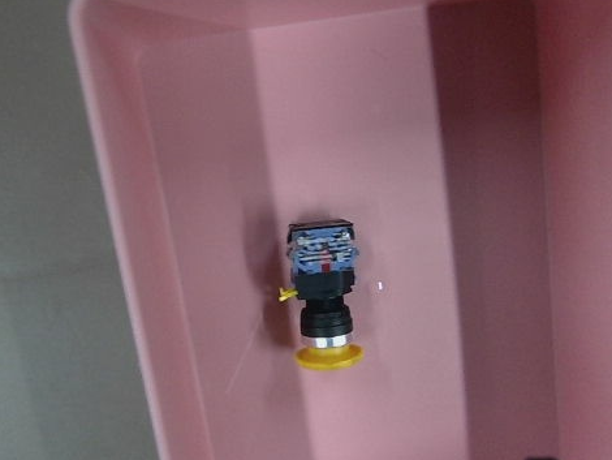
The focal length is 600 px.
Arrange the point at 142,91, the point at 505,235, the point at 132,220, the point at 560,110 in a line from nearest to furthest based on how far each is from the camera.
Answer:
the point at 132,220
the point at 142,91
the point at 560,110
the point at 505,235

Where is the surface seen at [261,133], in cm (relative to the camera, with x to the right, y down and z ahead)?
(-2.4, -5.2, 32.8)

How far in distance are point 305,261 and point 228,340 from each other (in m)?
0.069

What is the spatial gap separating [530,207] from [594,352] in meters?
0.089

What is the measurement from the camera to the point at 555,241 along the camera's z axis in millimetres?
358

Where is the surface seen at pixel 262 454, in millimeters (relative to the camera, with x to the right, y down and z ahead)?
(-26, 134, 354)

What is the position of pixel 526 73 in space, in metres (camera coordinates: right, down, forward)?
(0.123, -0.087, 0.345)

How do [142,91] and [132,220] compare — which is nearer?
[132,220]

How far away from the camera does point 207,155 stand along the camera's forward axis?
1.065 feet

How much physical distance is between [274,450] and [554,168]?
0.755 ft

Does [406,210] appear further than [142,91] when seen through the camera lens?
Yes

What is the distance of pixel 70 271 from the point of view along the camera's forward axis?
1.072 ft

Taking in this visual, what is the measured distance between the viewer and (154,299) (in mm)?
280

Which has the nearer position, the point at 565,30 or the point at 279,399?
the point at 565,30

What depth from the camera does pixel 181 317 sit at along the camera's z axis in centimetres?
33.4

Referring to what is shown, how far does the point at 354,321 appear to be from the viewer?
353 mm

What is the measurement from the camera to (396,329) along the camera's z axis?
0.358 m

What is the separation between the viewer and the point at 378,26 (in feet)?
1.081

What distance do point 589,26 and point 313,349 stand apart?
21.4cm

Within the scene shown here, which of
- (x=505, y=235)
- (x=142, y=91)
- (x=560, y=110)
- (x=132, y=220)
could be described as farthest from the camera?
(x=505, y=235)

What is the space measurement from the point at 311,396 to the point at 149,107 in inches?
7.38

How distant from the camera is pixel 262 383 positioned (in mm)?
348

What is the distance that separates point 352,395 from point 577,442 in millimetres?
142
